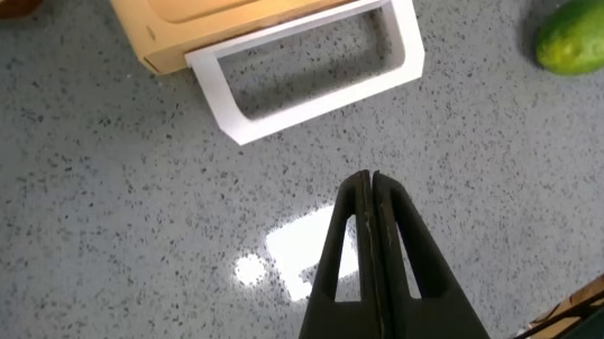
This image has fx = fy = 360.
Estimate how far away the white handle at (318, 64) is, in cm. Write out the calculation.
True size: about 14.4 cm
Edge pixels: (207, 101), (418, 31)
Size in pixels = sqrt((418 - 207)^2 + (101 - 31)^2) = 222 px
Depth = focal length * true size / size in pixels = 360 * 14.4 / 222 = 23.4 cm
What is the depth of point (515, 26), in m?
0.318
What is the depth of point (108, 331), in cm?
25.2
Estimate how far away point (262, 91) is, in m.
0.257
